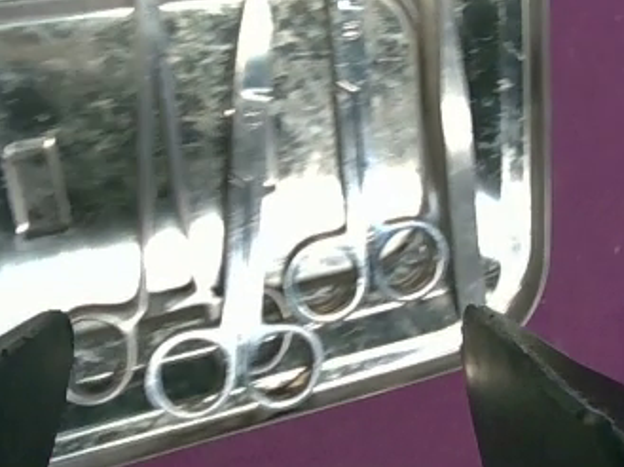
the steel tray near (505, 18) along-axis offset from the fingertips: 11 cm
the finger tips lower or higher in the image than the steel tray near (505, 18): Lower
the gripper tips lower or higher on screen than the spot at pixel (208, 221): Lower
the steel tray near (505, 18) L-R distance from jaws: Right by 7 cm
